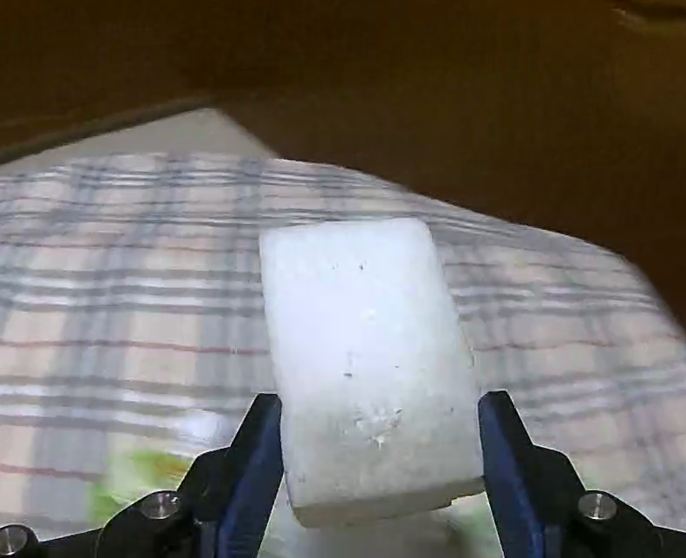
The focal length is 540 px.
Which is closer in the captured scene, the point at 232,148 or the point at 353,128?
the point at 353,128

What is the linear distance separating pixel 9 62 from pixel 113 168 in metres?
0.834

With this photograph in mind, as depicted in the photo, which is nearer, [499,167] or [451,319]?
[451,319]

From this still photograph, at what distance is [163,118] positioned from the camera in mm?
1408

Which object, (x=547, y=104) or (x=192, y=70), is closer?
(x=547, y=104)

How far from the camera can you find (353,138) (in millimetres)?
1098

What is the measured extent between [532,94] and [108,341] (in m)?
0.720

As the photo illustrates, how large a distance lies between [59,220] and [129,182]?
83 millimetres

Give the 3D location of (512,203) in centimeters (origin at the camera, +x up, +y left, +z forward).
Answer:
(12.8, -28.4, 86.9)

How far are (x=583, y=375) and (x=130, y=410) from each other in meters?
0.254

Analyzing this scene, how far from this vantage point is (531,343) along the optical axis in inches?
12.22

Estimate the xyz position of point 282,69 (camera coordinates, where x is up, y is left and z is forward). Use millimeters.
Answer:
(487, 147, 1185)

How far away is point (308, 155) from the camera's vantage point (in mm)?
1239

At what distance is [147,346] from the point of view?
266mm

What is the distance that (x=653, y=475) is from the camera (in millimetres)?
251

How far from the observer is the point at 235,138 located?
1383mm

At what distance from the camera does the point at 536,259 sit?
14.81 inches

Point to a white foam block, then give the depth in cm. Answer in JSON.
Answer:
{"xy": [369, 360], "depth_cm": 12.4}
